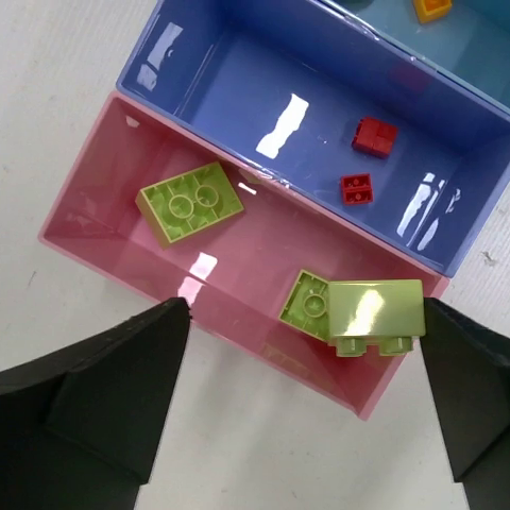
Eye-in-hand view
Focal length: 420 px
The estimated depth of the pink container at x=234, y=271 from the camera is 25.0 centimeters.
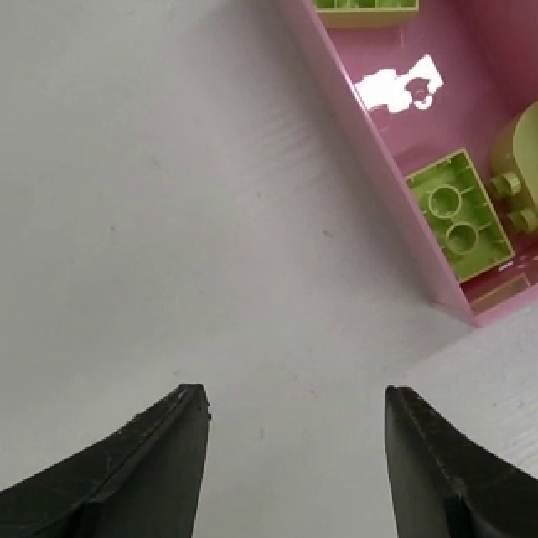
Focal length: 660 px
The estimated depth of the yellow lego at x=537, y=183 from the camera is 24.7 centimeters.
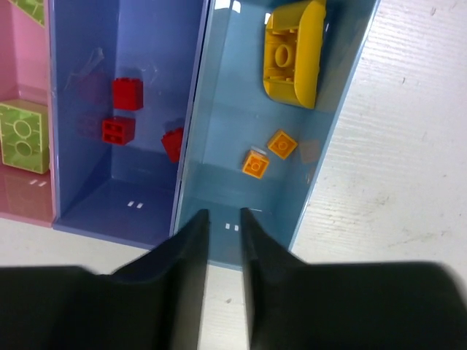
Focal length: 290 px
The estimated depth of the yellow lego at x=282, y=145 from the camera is 21.5 centimeters.
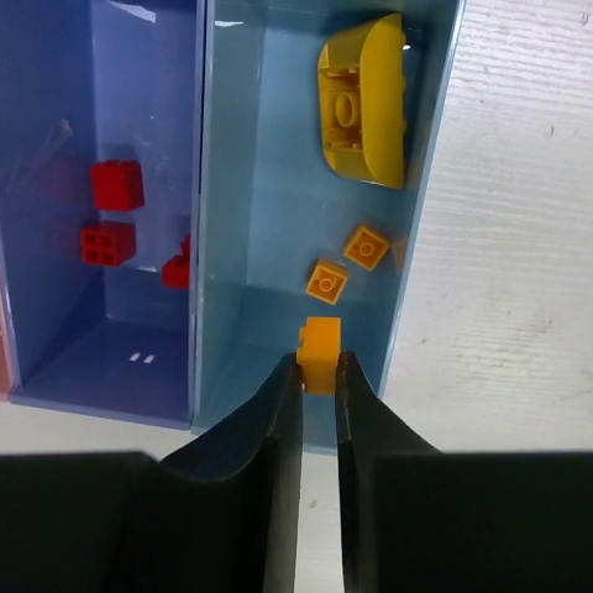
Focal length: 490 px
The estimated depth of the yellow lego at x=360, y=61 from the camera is 17.4 centimeters.
